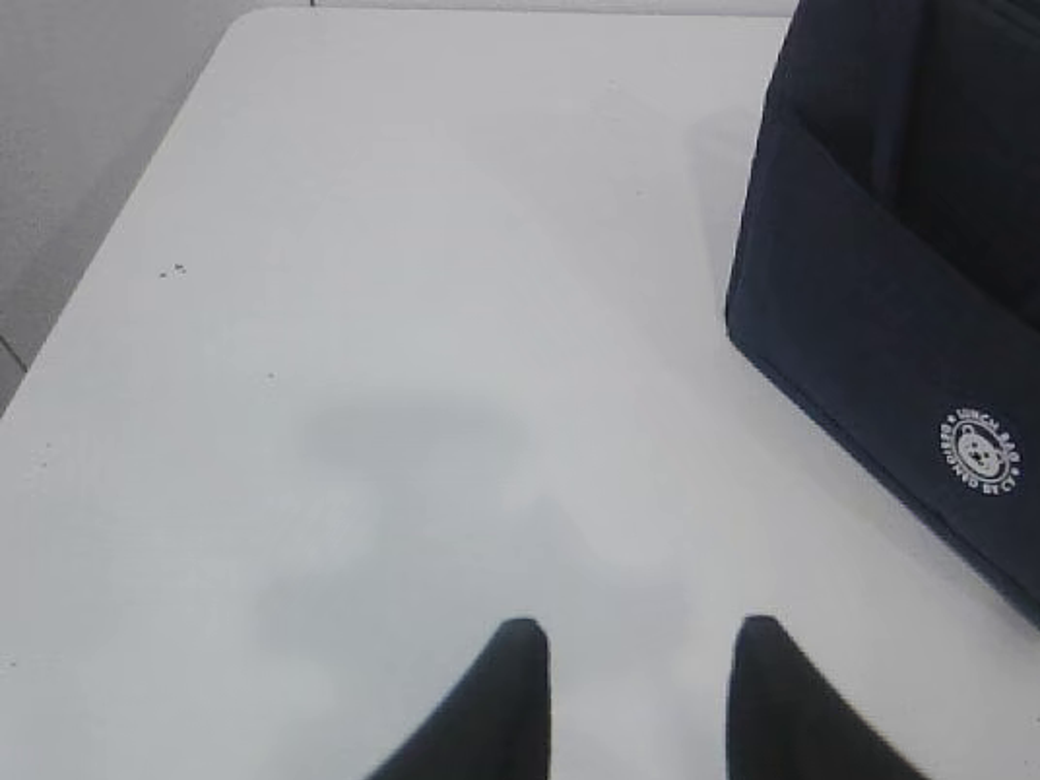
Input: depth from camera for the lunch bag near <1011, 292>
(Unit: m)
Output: 0.22 m
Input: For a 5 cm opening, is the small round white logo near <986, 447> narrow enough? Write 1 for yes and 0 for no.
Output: 1
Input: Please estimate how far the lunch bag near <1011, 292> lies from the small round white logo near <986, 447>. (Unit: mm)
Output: 41 mm
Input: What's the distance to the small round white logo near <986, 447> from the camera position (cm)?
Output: 24 cm
